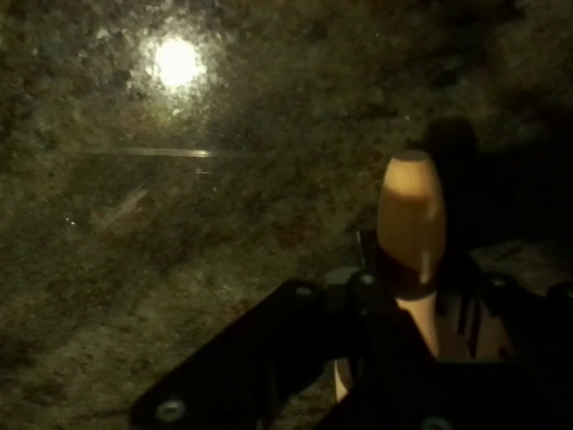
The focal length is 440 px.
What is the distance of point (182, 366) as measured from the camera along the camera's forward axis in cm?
9.3

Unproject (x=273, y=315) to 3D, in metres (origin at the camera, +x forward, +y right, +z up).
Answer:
(0.109, -0.003, -0.025)

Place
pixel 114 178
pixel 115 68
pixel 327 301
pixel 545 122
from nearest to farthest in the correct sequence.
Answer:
1. pixel 327 301
2. pixel 545 122
3. pixel 115 68
4. pixel 114 178

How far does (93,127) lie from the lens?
0.621 ft

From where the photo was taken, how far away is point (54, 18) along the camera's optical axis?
171 millimetres

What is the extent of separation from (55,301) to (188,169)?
112mm

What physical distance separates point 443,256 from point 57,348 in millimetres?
219

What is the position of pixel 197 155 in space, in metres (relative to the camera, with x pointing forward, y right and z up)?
(0.187, -0.037, 0.025)

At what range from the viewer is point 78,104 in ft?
0.610

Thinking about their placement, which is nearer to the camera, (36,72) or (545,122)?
(545,122)

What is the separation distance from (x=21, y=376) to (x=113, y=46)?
0.680 ft

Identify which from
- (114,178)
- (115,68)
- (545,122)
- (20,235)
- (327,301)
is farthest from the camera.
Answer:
(20,235)

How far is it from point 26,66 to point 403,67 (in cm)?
14.6

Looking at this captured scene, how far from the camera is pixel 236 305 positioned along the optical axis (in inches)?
8.66

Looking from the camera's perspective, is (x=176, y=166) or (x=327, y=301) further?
(x=176, y=166)

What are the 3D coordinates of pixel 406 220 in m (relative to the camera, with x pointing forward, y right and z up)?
(0.141, 0.040, -0.002)

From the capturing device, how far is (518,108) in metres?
0.155

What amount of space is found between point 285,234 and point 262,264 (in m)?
0.020

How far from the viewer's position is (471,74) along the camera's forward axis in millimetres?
153

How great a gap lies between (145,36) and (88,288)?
0.130 metres

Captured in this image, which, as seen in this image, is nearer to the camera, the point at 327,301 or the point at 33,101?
the point at 327,301

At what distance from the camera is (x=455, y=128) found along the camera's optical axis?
16.3 centimetres

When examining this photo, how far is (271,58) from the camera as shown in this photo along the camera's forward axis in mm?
164
